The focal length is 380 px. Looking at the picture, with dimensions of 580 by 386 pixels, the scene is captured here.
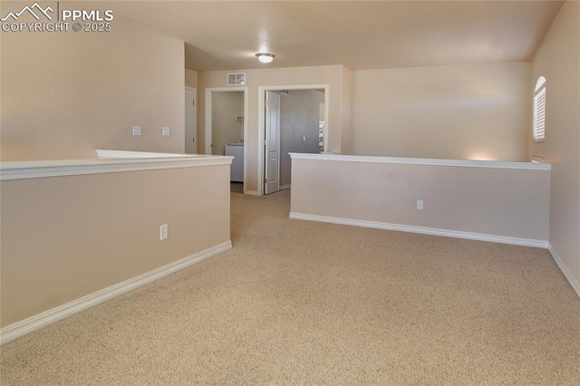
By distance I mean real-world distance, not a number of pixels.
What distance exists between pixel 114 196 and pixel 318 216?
124 inches

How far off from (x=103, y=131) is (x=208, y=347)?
309 centimetres

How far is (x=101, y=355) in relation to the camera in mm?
1900

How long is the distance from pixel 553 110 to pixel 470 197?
47.1 inches

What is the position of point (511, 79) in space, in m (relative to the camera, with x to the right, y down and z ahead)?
(3.50, -1.80, 5.99)

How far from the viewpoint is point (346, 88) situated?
6.75m

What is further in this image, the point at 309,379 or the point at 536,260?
the point at 536,260

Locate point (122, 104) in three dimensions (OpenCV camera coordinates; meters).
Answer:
(-1.92, -1.02, 4.36)

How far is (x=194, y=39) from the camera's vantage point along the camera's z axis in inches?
199

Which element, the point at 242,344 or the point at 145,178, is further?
the point at 145,178

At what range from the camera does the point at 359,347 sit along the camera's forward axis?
2.03 meters

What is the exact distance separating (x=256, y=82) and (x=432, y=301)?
18.0 feet

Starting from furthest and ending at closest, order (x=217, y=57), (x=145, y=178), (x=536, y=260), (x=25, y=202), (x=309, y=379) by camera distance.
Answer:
(x=217, y=57) > (x=536, y=260) > (x=145, y=178) > (x=25, y=202) > (x=309, y=379)

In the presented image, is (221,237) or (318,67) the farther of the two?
(318,67)

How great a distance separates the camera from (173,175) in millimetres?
3107

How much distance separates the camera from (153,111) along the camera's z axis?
4812 millimetres

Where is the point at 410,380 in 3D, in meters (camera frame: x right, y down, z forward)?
(0.56, 0.86, 1.75)

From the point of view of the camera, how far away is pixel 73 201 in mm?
2344

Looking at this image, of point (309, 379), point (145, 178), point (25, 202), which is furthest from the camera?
point (145, 178)

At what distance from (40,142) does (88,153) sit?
1.64 ft

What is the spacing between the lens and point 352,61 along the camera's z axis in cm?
619

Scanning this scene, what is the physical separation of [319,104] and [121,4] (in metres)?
6.56

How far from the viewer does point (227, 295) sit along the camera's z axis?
267cm
